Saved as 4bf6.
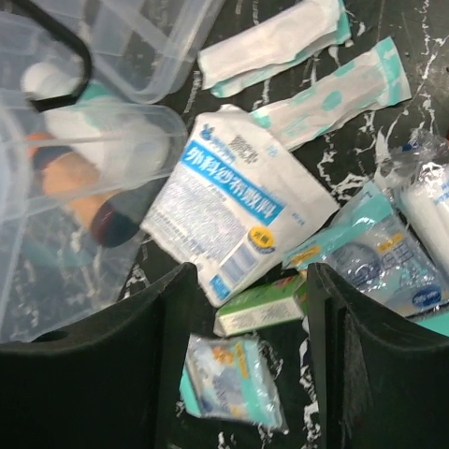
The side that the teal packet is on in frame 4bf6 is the right.
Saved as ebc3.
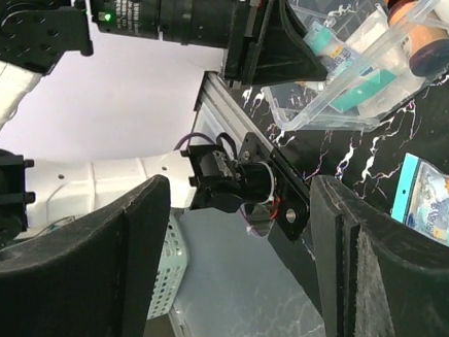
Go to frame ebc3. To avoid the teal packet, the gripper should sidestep left.
